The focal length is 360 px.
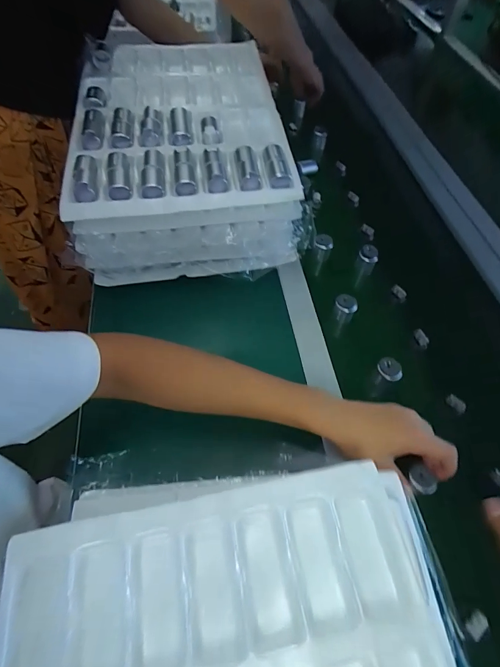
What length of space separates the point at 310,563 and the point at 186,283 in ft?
1.38

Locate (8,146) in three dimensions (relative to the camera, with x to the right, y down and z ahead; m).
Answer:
(-0.377, -0.293, 0.568)

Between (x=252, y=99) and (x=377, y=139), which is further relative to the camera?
(x=377, y=139)

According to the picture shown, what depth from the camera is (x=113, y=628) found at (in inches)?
10.80

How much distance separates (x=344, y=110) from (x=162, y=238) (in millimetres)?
744

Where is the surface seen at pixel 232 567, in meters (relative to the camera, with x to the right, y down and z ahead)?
(-0.015, 0.197, 0.307)

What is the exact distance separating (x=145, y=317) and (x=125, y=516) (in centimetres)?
34.9

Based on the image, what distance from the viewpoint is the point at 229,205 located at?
19.05 inches

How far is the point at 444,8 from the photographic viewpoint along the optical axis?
1.26 meters

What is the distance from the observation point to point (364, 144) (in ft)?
2.94

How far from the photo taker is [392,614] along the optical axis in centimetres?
28.1

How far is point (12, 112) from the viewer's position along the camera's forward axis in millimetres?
549

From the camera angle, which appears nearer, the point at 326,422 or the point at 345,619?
the point at 345,619

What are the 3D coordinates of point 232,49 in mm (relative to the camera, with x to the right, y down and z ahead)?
(-36, -563, 722)

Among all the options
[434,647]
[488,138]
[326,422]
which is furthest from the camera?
[488,138]

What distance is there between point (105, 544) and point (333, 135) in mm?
976

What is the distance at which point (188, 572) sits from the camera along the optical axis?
285 millimetres

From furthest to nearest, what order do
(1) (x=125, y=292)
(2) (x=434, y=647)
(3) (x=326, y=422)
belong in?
(1) (x=125, y=292), (3) (x=326, y=422), (2) (x=434, y=647)

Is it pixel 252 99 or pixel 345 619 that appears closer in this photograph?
pixel 345 619

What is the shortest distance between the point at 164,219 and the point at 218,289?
0.15 meters

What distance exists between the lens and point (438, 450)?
1.238 ft

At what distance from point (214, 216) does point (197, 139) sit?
16.3 centimetres

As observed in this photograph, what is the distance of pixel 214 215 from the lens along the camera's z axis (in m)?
0.49
